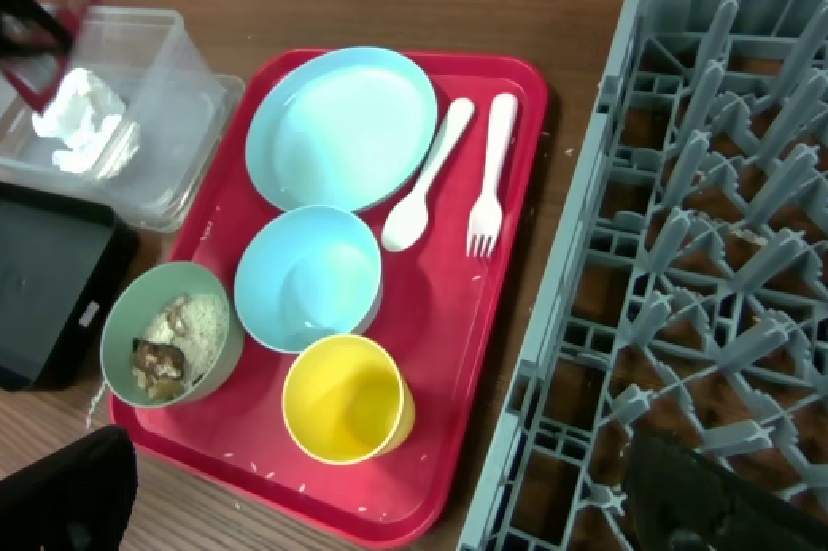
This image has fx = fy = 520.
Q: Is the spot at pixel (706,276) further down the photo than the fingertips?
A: no
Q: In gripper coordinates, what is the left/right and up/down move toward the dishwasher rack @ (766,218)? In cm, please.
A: right: 25.5 cm, down: 4.2 cm
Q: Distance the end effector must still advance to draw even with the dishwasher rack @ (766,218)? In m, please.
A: 0.250 m
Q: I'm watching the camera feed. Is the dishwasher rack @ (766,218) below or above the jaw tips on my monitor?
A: above
